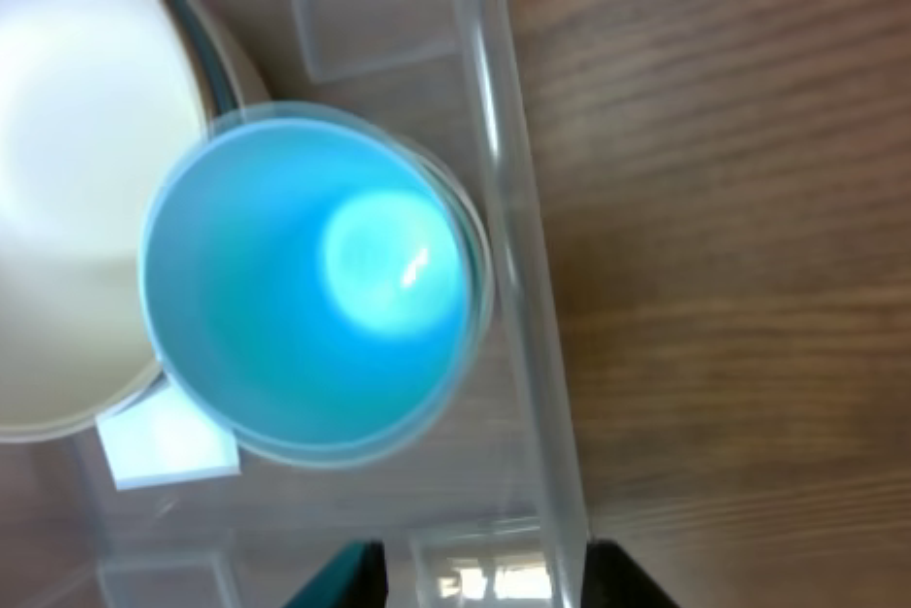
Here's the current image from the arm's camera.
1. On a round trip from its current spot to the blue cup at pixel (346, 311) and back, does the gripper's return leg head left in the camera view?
no
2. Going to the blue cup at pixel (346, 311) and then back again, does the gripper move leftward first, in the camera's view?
yes
